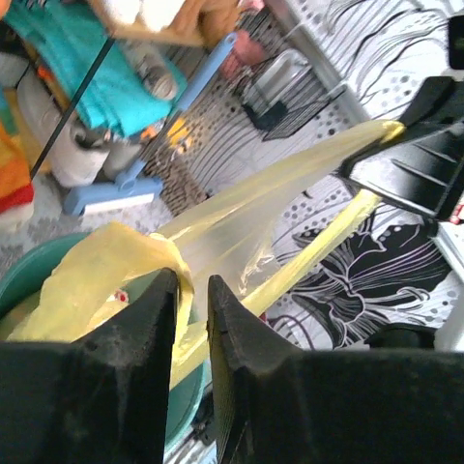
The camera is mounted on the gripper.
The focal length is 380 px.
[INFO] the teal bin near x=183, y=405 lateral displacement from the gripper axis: Left 12 millimetres
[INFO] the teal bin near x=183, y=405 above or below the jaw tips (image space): Below
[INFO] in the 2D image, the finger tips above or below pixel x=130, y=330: Above
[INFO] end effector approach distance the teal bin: 26 millimetres
